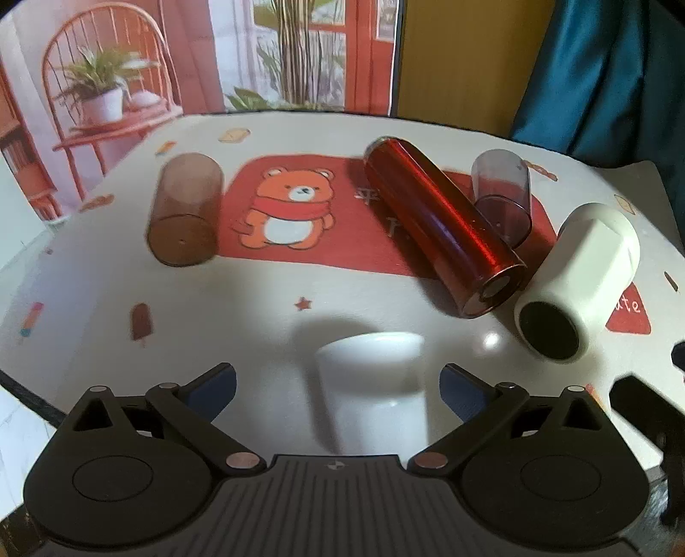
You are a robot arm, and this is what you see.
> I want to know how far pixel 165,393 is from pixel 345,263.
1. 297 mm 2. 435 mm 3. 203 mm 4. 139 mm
3
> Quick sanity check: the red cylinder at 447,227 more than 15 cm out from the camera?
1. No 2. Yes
2
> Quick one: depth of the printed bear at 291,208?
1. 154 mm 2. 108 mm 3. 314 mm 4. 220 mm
3
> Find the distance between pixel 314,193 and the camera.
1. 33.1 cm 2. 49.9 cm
1
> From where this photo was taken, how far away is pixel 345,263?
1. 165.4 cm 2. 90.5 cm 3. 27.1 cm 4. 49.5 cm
3
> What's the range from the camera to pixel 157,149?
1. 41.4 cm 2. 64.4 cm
1
